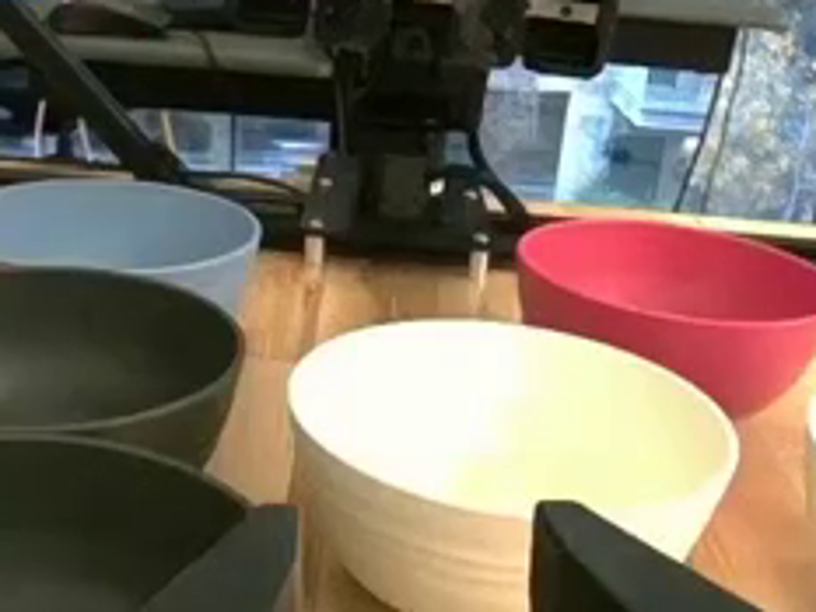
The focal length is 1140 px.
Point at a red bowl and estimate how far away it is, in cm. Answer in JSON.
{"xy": [740, 347], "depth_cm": 47.8}
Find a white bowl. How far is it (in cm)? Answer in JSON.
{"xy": [467, 421], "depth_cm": 43.8}
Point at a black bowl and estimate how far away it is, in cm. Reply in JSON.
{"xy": [96, 354], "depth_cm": 46.5}
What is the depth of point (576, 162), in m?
3.194
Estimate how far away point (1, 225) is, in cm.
57.6
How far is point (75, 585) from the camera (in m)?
0.326
